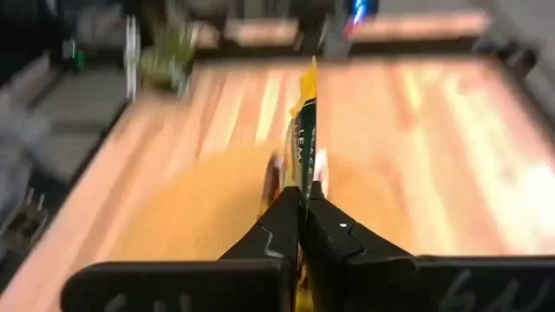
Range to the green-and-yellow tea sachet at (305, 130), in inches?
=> around 4.0 inches
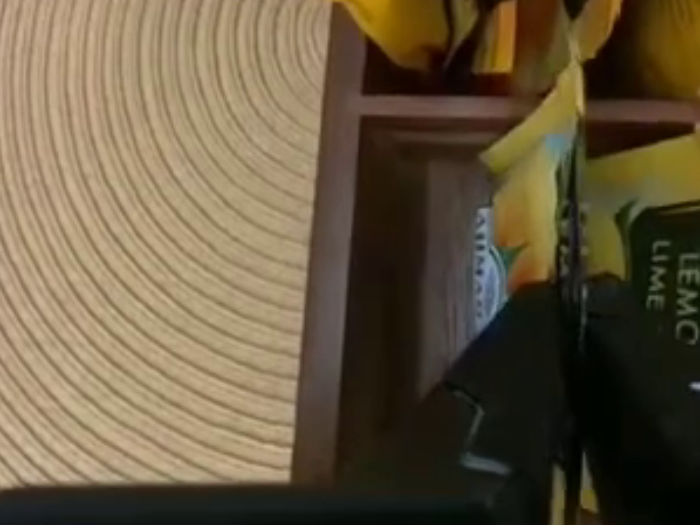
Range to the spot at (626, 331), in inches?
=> around 3.3 inches
